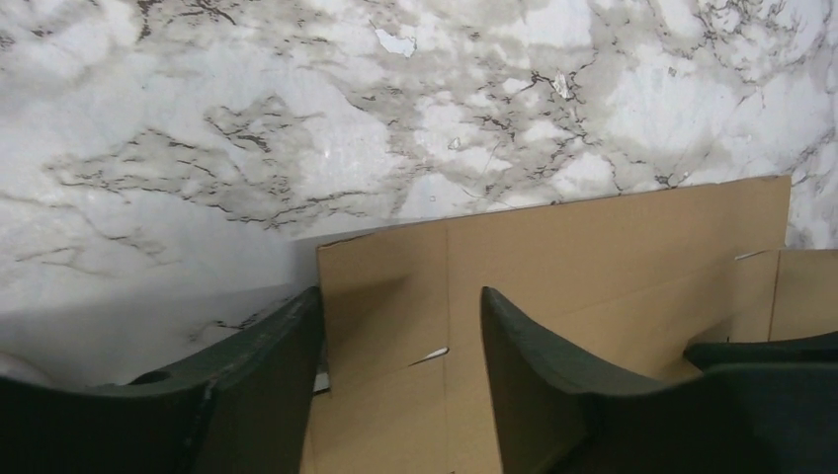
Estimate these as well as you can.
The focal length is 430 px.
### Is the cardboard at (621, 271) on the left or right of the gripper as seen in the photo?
right

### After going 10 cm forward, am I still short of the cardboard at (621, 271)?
nope

